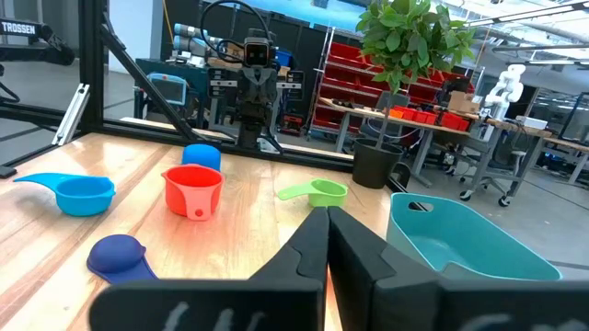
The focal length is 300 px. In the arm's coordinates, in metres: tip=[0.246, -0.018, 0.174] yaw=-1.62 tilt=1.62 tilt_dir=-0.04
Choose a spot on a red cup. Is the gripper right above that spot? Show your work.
Red cup: at (187, 175)
Where the gripper would land: below the image
Offset right in the image ≈ -0.157 m
Offset up in the image ≈ 0.342 m
Image right, in the arm's axes = (cos(yaw), sin(yaw)) = (cos(-1.62), sin(-1.62)) = (-0.049, -0.999)
Image up, in the arm's axes = (-sin(yaw), cos(yaw)) = (0.999, -0.049)
Move = offset right × image right + offset up × image up = -0.157 × (-0.049, -0.999) + 0.342 × (0.999, -0.049) = (0.349, 0.140) m
Goal = tip + move = (0.246, -0.018) + (0.349, 0.140) = (0.595, 0.122) m
Length of the move = √(0.349² + 0.140²) = 0.376 m
Lined up (within 0.02 m)? 0.376 ≥ 0.02, so no
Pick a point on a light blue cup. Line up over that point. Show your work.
Light blue cup: at (86, 205)
Where the gripper would land: below the image
Offset right in the image ≈ -0.248 m
Offset up in the image ≈ 0.244 m
Image right, in the arm's axes = (cos(yaw), sin(yaw)) = (cos(-1.62), sin(-1.62)) = (-0.049, -0.999)
Image up, in the arm's axes = (-sin(yaw), cos(yaw)) = (0.999, -0.049)
Move = offset right × image right + offset up × image up = -0.248 × (-0.049, -0.999) + 0.244 × (0.999, -0.049) = (0.256, 0.236) m
Goal = tip + move = (0.246, -0.018) + (0.256, 0.236) = (0.502, 0.218) m
Length of the move = √(0.256² + 0.236²) = 0.348 m
Lined up before moving (within 0.02 m)? 0.348 ≥ 0.02, so no
